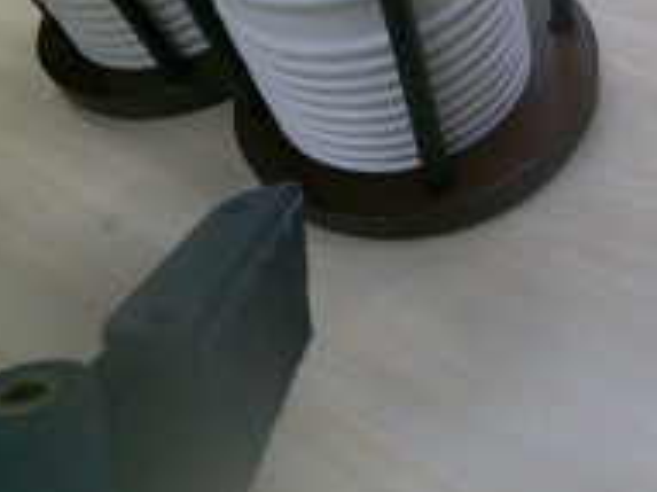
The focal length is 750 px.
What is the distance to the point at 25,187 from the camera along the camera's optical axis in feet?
0.836

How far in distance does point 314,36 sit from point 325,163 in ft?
0.155

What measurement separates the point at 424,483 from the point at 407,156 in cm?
7.7

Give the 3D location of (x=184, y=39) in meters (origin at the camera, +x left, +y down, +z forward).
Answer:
(0.044, -0.065, 0.241)

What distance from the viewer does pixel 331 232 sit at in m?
0.205

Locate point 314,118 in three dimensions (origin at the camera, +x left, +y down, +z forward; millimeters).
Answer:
(3, -31, 186)

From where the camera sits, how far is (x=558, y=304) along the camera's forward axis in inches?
6.76

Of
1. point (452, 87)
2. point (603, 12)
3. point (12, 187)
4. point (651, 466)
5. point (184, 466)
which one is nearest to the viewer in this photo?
point (184, 466)

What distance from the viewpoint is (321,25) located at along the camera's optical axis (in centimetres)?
15.9

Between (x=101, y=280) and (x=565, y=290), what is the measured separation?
0.127 meters

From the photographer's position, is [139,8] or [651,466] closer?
[651,466]

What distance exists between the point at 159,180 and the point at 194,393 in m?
0.172

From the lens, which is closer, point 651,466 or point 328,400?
point 651,466

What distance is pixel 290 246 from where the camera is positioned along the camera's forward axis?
0.097 meters

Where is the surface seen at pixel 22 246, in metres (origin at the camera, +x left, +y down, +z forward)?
(0.087, -0.001, 0.240)

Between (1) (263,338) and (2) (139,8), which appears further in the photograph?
(2) (139,8)

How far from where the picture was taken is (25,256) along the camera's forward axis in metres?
0.237

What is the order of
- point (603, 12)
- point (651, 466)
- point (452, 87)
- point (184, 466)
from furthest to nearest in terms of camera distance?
1. point (603, 12)
2. point (452, 87)
3. point (651, 466)
4. point (184, 466)

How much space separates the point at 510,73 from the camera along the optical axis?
0.186 metres

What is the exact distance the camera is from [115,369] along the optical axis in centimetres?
7.4

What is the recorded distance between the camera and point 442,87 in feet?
0.568

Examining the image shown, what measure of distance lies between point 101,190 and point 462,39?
0.417ft

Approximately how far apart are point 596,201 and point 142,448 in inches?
5.52
